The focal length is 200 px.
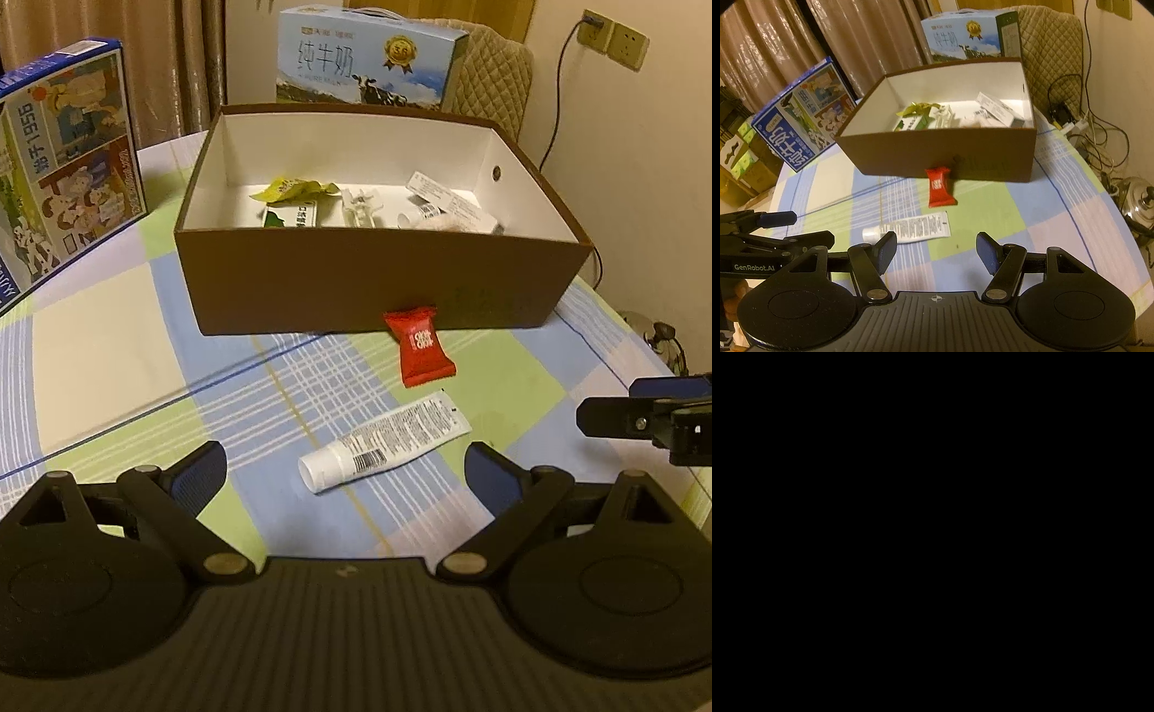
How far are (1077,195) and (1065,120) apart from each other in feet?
2.123

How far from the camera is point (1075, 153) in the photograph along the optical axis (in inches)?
12.40

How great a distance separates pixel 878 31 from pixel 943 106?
47.74 inches

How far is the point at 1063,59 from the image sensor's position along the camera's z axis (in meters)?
0.573

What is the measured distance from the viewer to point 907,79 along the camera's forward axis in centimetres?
45.8

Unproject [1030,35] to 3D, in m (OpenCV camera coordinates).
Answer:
(0.332, -0.539, 0.510)

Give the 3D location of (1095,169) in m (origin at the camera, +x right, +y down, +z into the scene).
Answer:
(0.599, -0.069, 0.592)

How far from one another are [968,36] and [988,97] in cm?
21.6

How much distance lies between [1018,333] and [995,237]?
25.0 cm

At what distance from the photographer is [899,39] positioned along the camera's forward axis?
1.184 metres

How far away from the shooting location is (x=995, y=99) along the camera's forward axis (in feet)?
1.359

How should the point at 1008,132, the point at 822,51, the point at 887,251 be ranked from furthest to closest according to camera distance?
the point at 822,51, the point at 1008,132, the point at 887,251

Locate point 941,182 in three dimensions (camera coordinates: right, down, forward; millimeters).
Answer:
(7, -8, 327)

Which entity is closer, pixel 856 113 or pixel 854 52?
pixel 856 113

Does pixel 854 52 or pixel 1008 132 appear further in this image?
pixel 854 52

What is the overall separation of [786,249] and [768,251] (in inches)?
0.70

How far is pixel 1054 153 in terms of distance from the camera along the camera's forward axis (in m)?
0.330

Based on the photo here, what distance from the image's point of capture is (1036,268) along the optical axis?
0.080 m

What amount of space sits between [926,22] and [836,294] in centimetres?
68.6

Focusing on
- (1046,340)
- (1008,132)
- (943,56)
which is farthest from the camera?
(943,56)

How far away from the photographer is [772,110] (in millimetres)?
365

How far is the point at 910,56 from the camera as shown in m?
1.288

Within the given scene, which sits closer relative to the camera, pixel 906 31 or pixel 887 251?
pixel 887 251
